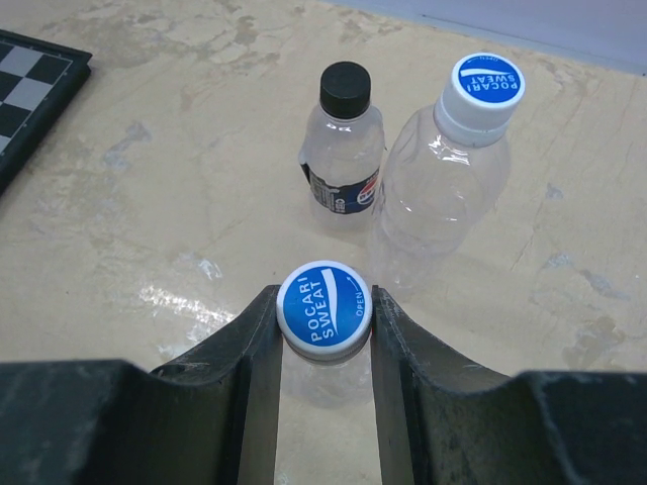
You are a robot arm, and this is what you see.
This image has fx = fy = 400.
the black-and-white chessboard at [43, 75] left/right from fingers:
0.299m left
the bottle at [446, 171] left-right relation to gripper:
right
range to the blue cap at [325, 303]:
0.122m
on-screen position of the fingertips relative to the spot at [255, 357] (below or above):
above
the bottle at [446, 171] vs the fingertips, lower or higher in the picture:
higher
